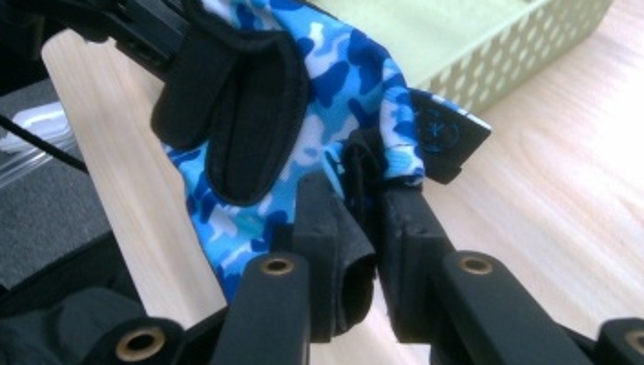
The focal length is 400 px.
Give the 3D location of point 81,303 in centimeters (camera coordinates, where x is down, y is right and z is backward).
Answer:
(10.7, -21.3, -34.7)

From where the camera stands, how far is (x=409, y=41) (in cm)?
32.3

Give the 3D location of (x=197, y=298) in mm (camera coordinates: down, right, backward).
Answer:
(68, -73, -232)

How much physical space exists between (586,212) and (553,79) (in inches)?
4.20

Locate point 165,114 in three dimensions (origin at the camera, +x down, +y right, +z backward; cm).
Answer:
(-2.6, -6.0, -15.0)

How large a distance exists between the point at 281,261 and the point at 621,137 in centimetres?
27.2

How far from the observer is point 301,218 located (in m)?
0.08

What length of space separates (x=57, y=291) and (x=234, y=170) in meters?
0.42

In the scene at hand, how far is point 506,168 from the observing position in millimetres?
251

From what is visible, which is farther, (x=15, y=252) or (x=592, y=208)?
(x=15, y=252)

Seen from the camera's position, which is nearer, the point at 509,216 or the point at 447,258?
the point at 447,258

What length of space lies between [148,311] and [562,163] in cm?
26.7

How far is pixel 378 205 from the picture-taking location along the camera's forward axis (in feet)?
0.28

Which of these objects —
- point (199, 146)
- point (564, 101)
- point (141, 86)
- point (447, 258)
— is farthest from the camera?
point (141, 86)

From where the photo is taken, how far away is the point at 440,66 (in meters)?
0.19

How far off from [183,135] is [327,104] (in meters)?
0.06

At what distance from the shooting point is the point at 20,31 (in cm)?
13.0

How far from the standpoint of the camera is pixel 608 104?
0.27 metres

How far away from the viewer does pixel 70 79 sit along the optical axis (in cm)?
35.7

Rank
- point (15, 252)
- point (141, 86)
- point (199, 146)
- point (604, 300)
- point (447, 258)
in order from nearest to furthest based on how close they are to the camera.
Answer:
point (447, 258) → point (199, 146) → point (604, 300) → point (141, 86) → point (15, 252)

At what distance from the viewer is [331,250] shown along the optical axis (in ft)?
0.23
